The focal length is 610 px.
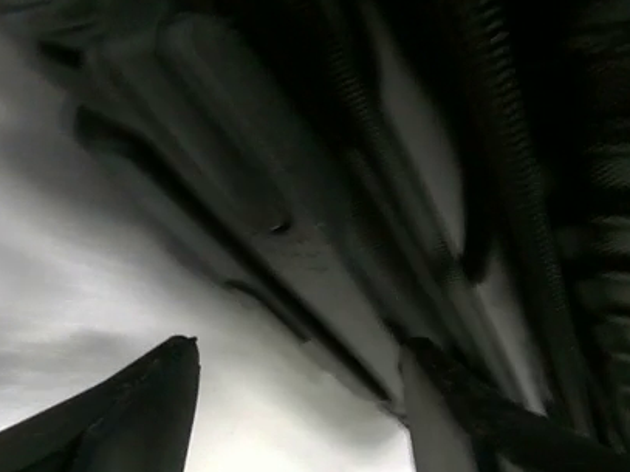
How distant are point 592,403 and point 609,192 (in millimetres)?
84

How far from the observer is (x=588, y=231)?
0.340 feet

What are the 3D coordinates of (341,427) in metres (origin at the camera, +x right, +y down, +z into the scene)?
(0.012, 0.088, 0.271)

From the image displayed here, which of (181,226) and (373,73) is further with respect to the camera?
(181,226)

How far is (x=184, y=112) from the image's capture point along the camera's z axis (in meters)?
0.091

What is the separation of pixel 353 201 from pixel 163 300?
9.4 cm

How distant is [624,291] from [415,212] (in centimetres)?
4.3

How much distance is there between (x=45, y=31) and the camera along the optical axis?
0.378ft

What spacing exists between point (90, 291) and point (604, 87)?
0.131 meters

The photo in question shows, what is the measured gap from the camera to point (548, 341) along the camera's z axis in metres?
0.134

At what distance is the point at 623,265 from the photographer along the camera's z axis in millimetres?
107

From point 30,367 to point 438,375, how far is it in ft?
0.330

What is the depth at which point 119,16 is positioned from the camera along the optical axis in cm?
8.7

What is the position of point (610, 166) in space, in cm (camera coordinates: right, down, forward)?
(4.4, -1.0, 9.0)

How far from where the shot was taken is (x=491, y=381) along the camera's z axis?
0.158 m

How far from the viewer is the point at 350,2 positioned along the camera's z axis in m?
0.082

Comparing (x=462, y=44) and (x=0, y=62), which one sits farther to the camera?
(x=0, y=62)

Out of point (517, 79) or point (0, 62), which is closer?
point (517, 79)

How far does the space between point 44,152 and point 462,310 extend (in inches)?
4.16

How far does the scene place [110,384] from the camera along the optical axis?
0.108m

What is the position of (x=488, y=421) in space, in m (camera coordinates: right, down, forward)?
(0.027, 0.029, 0.092)
